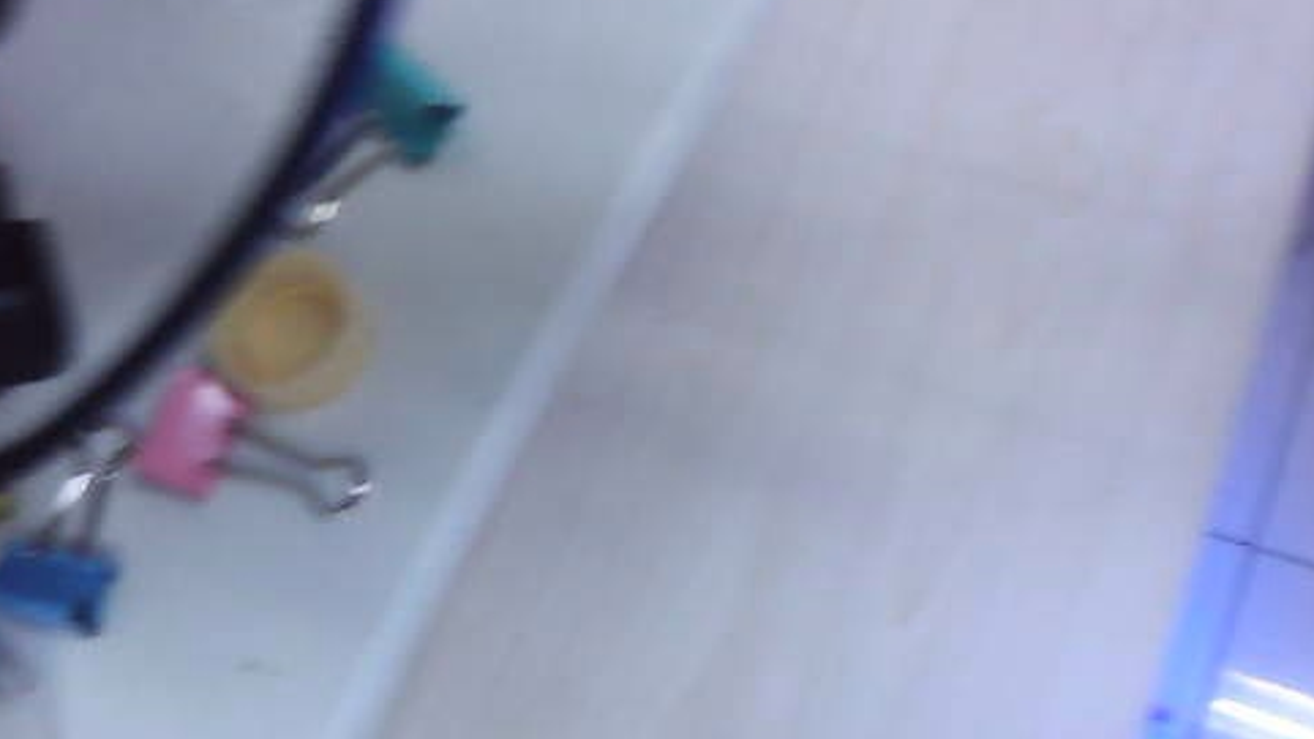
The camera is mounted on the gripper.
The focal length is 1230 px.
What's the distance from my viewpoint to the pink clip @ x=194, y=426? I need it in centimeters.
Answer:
About 27.0 centimeters.
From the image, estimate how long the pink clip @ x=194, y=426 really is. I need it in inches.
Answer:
About 1.0 inches.
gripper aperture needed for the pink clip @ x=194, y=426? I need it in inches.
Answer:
About 0.7 inches.
